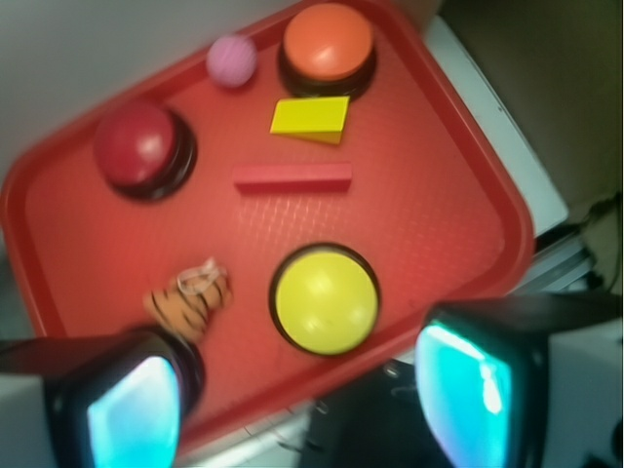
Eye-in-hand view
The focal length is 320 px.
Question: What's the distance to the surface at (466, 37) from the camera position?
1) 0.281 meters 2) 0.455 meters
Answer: 1) 0.281 meters

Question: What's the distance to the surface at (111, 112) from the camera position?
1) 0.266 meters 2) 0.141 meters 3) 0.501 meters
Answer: 1) 0.266 meters

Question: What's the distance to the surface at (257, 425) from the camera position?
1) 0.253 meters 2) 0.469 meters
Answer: 1) 0.253 meters

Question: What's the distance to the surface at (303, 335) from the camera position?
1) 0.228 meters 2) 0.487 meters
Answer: 1) 0.228 meters

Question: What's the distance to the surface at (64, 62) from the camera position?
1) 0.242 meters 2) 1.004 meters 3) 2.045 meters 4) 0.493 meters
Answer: 1) 0.242 meters

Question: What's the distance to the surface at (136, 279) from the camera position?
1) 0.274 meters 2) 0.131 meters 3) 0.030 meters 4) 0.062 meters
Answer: 1) 0.274 meters

